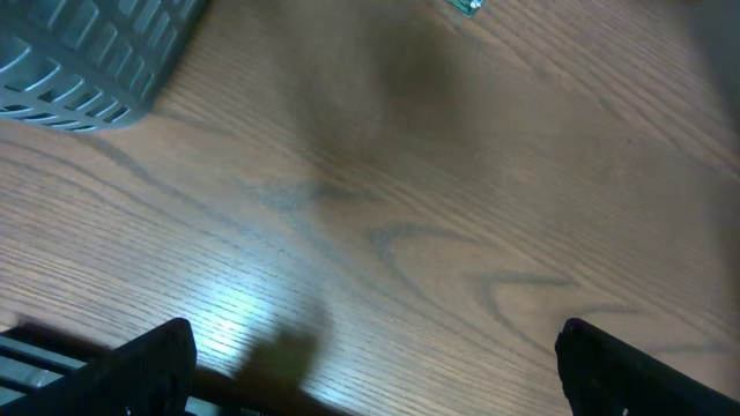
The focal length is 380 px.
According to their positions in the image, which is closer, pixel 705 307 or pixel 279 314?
pixel 279 314

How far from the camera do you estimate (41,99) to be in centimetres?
18.8

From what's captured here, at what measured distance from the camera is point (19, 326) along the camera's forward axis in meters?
0.28

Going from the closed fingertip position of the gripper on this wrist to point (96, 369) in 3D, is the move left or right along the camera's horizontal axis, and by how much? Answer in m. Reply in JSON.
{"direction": "left", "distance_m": 0.048}

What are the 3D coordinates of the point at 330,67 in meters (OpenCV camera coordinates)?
(-0.038, -0.128, 0.340)

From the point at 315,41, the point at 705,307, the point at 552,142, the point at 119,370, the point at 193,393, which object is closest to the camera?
the point at 119,370

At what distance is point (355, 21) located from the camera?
34.7cm

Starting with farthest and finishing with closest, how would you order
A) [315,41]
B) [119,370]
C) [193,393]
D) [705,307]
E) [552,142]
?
[705,307]
[552,142]
[315,41]
[193,393]
[119,370]

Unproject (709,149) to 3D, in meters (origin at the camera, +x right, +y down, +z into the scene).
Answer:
(0.388, -0.068, 0.427)

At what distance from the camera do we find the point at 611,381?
0.07 metres

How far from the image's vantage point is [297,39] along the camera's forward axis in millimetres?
335

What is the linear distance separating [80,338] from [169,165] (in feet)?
0.49

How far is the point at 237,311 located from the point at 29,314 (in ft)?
0.50

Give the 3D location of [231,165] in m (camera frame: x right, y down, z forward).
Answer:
(-0.119, -0.037, 0.319)

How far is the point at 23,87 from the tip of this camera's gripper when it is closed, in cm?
19.4

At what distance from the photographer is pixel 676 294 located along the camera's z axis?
1.343ft

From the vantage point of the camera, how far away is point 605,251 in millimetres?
393

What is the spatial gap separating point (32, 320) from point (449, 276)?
342mm

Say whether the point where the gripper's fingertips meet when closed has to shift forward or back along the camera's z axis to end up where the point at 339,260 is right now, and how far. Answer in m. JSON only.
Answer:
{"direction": "forward", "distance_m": 0.240}

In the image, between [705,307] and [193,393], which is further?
[705,307]

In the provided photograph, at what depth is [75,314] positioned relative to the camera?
0.956ft

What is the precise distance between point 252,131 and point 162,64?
8.2cm

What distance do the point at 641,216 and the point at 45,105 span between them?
0.51m

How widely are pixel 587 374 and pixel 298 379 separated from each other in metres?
0.29

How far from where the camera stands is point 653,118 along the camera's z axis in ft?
1.35

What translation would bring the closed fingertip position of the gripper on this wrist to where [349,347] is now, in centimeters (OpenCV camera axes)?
(-1.9, 9.0, 23.9)
